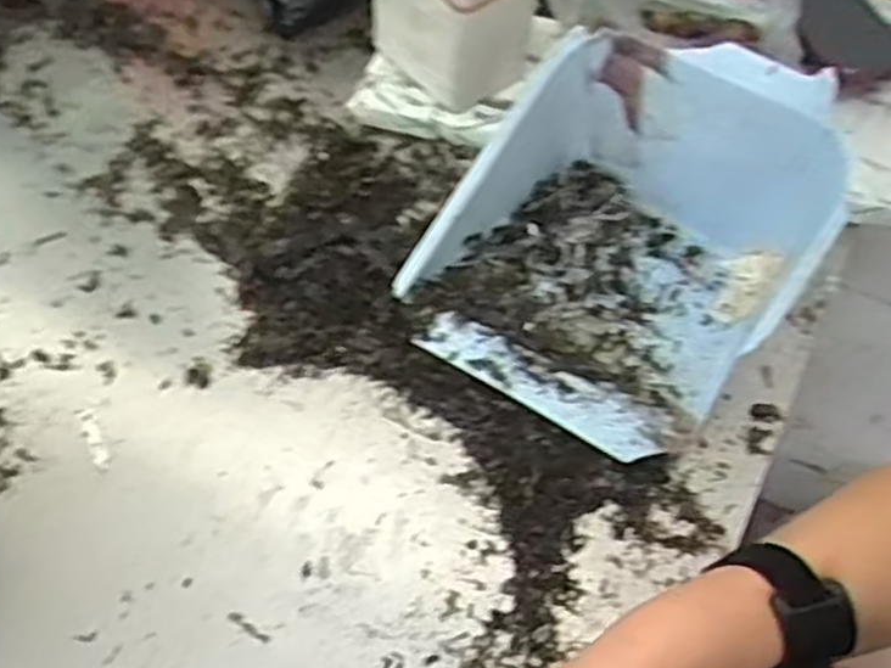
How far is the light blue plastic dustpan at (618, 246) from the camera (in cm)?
62.0
